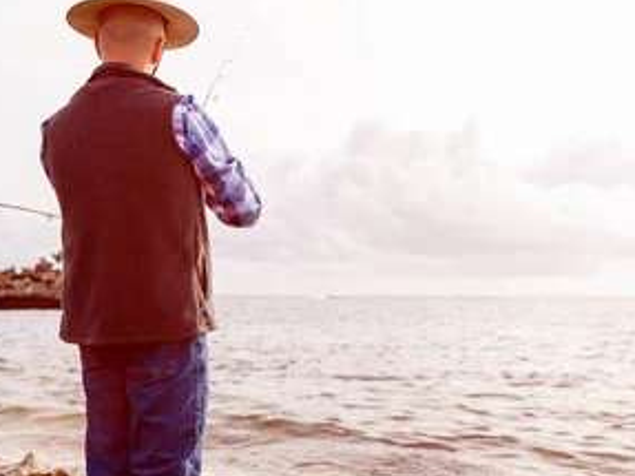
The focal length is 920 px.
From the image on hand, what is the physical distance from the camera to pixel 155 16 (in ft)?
10.5

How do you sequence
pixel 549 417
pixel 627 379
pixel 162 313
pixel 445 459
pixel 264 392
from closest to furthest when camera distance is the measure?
pixel 162 313, pixel 445 459, pixel 549 417, pixel 264 392, pixel 627 379

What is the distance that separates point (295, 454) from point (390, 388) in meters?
7.26

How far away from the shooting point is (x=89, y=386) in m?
3.16

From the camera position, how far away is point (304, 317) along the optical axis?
244ft

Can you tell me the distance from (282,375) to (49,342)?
15.5 metres

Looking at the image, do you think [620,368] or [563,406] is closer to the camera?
[563,406]

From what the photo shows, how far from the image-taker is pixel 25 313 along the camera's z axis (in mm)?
76340

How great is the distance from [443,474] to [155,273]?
22.5ft

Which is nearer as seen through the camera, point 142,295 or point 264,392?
point 142,295

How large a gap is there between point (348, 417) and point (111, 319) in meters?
10.2

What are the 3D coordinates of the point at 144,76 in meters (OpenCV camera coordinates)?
(-0.59, -0.55, 3.12)

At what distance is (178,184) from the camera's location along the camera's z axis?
9.88 ft

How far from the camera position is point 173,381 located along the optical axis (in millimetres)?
3001

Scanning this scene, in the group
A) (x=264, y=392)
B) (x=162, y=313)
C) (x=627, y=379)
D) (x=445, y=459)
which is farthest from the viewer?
(x=627, y=379)

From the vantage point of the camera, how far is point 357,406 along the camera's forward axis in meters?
14.3

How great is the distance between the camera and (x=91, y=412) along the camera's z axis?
3.20 meters

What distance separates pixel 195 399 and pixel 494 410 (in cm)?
1151

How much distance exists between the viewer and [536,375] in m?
20.1

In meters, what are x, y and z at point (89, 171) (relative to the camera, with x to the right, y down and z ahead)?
(-0.77, -0.22, 3.04)

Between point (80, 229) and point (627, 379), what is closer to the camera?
point (80, 229)

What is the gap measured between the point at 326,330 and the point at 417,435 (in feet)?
117

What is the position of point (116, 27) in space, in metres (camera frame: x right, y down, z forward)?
(-0.70, -0.73, 3.17)
